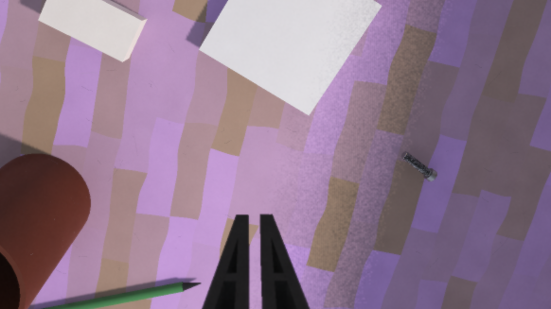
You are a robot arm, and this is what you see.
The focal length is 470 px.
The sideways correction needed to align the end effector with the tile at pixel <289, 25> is 2.5 cm to the right.
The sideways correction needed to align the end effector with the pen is 11.1 cm to the left.
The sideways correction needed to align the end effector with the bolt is 12.3 cm to the right.
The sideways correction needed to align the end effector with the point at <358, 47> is 7.5 cm to the right.
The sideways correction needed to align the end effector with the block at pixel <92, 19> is 10.6 cm to the left.
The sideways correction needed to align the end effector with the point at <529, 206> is 21.3 cm to the right.
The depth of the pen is 36.6 cm.
